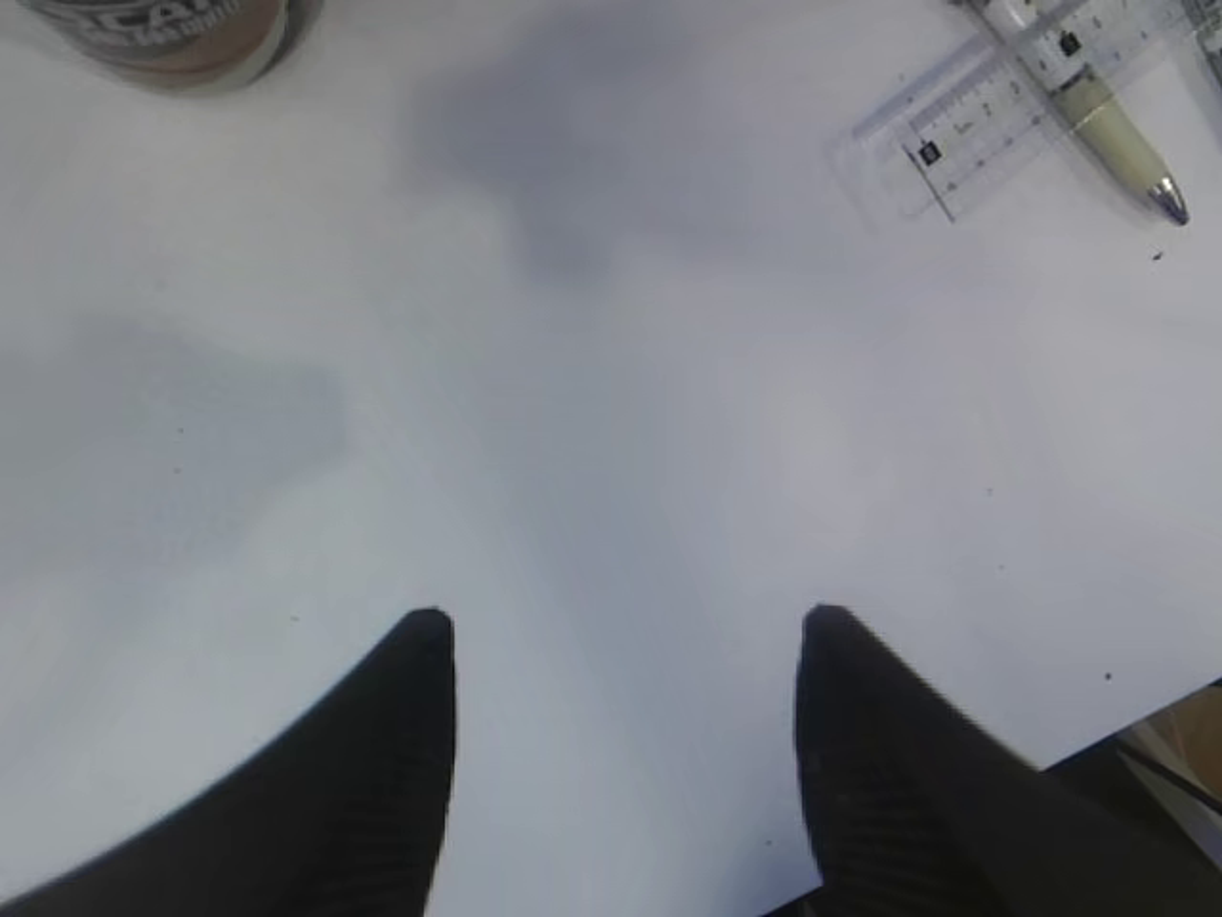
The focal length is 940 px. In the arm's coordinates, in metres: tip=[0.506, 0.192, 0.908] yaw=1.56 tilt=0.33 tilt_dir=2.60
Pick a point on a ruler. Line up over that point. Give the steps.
Ruler: pixel (969, 123)
Spot straight below the gripper: (537, 502)
Offset right in the image: about 0.120 m
Offset up in the image: about 0.104 m
Image right, in the arm's axes = (cos(yaw), sin(yaw)) = (cos(1.56), sin(1.56)) = (0.011, 1.000)
Image up, in the arm's axes = (-sin(yaw), cos(yaw)) = (-1.000, 0.011)
Move = offset right * image right + offset up * image up = 0.120 * (0.011, 1.000) + 0.104 * (-1.000, 0.011) = (-0.103, 0.121) m
Target = tip + move = (0.506, 0.192) + (-0.103, 0.121) = (0.403, 0.313) m
Distance to move = sqrt((-0.103)^2 + 0.121^2) = 0.159 m
Lined up before the move (within 0.02 m)? 0.159 >= 0.02, so no
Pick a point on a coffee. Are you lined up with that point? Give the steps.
Coffee: pixel (163, 42)
Spot straight below the gripper: (537, 502)
Offset right in the image: about -0.078 m
Offset up in the image: about 0.101 m
Image right, in the arm's axes = (cos(yaw), sin(yaw)) = (cos(1.56), sin(1.56)) = (0.011, 1.000)
Image up, in the arm's axes = (-sin(yaw), cos(yaw)) = (-1.000, 0.011)
Move = offset right * image right + offset up * image up = -0.078 * (0.011, 1.000) + 0.101 * (-1.000, 0.011) = (-0.102, -0.077) m
Target = tip + move = (0.506, 0.192) + (-0.102, -0.077) = (0.404, 0.115) m
Distance to move = sqrt((-0.102)^2 + (-0.077)^2) = 0.128 m
Lined up (within 0.02 m)? 0.128 >= 0.02, so no
